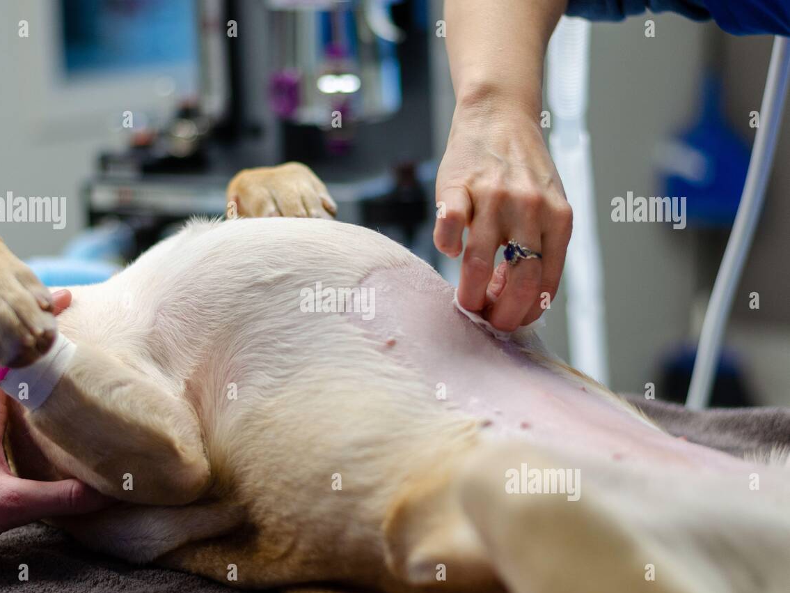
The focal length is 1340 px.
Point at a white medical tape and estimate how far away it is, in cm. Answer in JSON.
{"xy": [39, 374], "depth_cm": 82.5}
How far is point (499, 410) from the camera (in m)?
0.826
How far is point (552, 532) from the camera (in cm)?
71.0
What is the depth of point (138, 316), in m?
0.931
